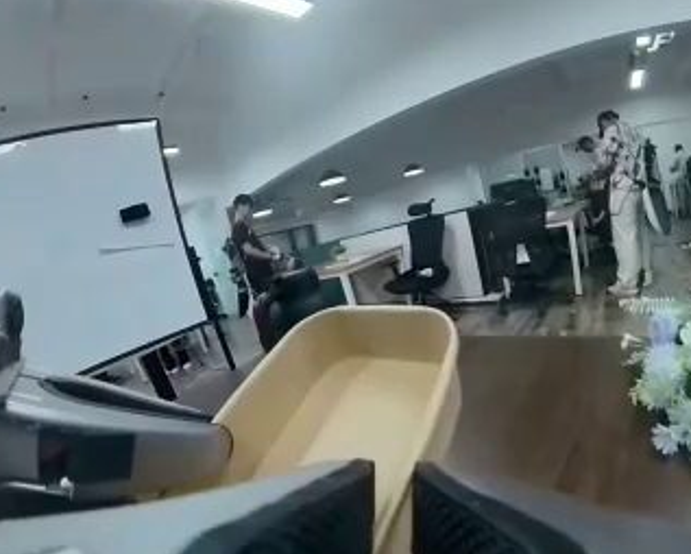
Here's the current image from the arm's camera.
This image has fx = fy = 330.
Input: How far from the camera would you say the point at (297,35) is?
Output: 3.55 m
Input: Depth to the point at (615,118), please.
Output: 2.15 m
Input: Is it the case that the point at (212,485) lies farther from the camera than the point at (508,40)? Reply YES or NO.
Output: NO
Input: Does the point at (306,64) or the point at (423,254) sit farther from the camera?
Output: the point at (306,64)
Input: In the actual world, the point at (306,64) is how far from the point at (297,35)?
Output: 0.38 m
Input: Tell me the distance between the camera and the point at (428,88).
Output: 2.83 m
Input: Length of the straight line joining the point at (212,485) and the point at (428,88)?
Output: 3.39 m
